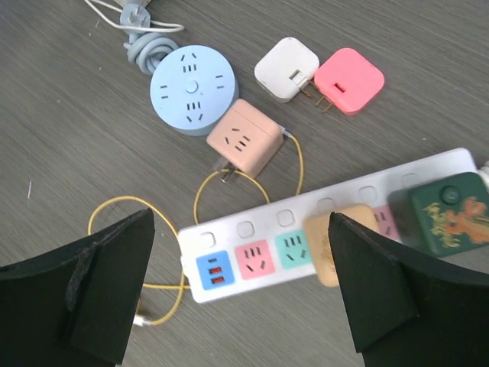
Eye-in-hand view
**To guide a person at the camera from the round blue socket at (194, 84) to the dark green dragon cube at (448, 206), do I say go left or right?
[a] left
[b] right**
b

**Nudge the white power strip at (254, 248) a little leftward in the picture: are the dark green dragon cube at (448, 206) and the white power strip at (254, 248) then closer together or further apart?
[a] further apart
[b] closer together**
a

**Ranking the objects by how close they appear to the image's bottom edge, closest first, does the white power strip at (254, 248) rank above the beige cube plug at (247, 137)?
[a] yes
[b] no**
a

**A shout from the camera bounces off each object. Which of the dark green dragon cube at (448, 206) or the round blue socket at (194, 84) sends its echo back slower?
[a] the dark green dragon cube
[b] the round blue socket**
b

